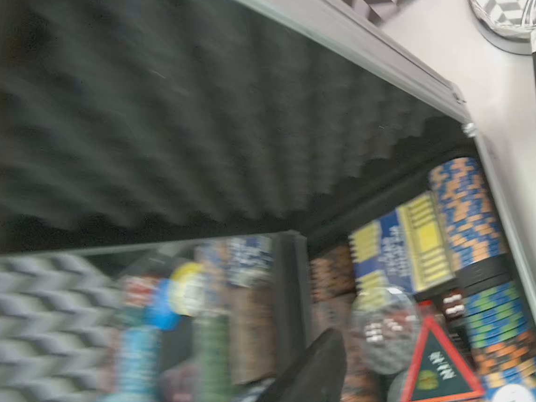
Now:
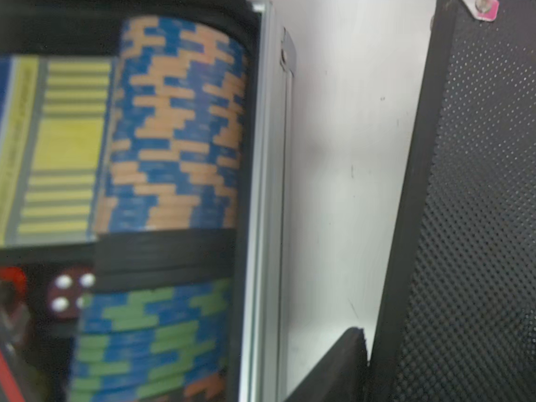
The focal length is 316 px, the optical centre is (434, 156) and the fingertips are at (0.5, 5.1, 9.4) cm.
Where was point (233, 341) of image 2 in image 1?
[529, 312]
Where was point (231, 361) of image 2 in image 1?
[532, 323]
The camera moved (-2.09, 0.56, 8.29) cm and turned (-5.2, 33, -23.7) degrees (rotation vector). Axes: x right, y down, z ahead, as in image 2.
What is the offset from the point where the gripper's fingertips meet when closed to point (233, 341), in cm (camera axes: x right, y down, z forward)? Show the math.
Same point in image 1: (529, 312)
Lens distortion: small, but non-square pixels can throw off triangulation
Depth ≈ 10.7 cm
Right of the camera ≈ -6.9 cm
Down from the camera ≈ 5.9 cm
Offset = (right, down, depth) - fingertips = (-6.9, 5.9, 10.7) - (0.5, 5.1, 9.4) = (-7.4, 0.8, 1.3) cm
If I closed now, would that point be between the fingertips? no
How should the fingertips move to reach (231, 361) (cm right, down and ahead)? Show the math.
Same point in image 1: (532, 323)
Lens distortion: small, but non-square pixels can throw off triangulation
Depth ≈ 10.6 cm
Right of the camera ≈ -6.9 cm
Down from the camera ≈ 6.5 cm
Offset = (right, down, depth) - fingertips = (-6.9, 6.5, 10.6) - (0.5, 5.1, 9.4) = (-7.4, 1.4, 1.2) cm
If I closed now, would that point be between the fingertips? no
